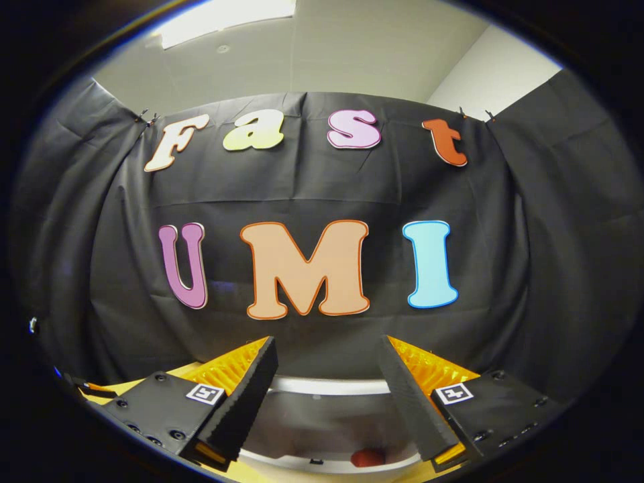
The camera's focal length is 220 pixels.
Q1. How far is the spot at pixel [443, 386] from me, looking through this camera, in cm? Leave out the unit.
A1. 6.5

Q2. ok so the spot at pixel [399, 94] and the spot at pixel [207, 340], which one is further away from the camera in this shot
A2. spot at pixel [399, 94]

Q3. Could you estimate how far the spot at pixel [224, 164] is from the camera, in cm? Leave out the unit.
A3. 60.8

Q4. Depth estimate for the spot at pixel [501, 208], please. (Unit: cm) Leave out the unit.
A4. 57.1

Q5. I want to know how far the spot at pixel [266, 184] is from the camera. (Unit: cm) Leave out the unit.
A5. 59.3

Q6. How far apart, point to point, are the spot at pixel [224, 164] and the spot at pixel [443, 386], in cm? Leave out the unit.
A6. 75.5

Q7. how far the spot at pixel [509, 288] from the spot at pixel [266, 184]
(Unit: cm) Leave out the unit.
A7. 88.5

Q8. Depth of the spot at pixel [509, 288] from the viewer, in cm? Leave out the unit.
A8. 50.2

